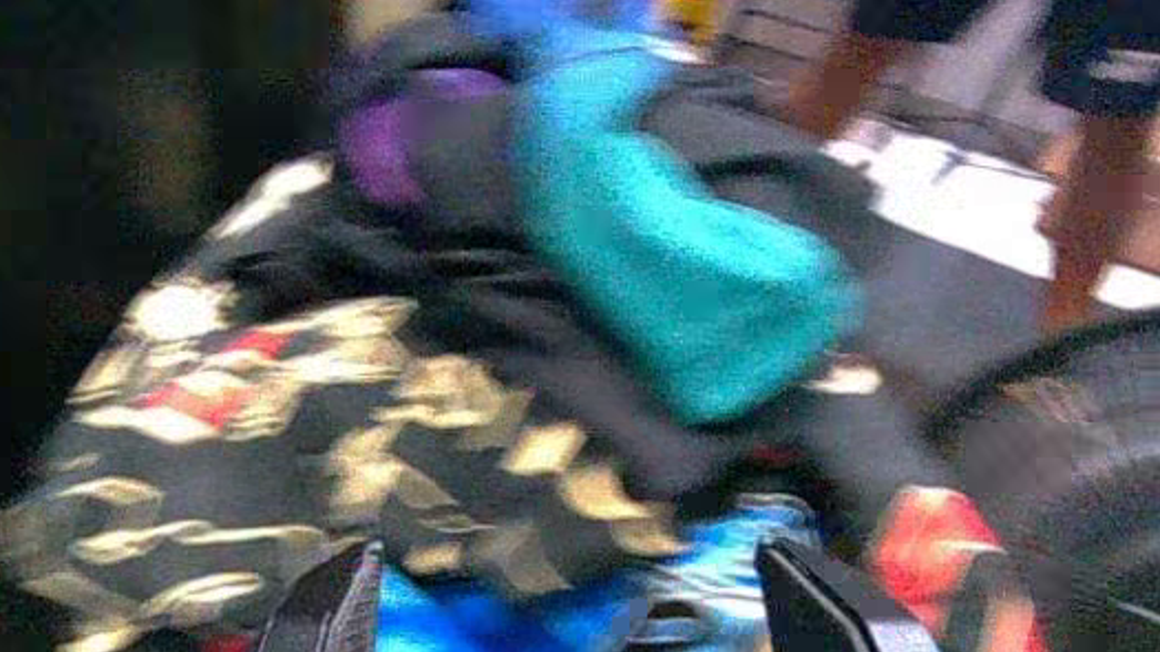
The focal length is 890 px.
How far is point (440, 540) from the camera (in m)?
0.242
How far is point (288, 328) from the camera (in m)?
0.275
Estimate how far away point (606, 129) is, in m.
0.225
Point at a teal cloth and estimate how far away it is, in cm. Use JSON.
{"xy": [723, 297], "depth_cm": 21.5}
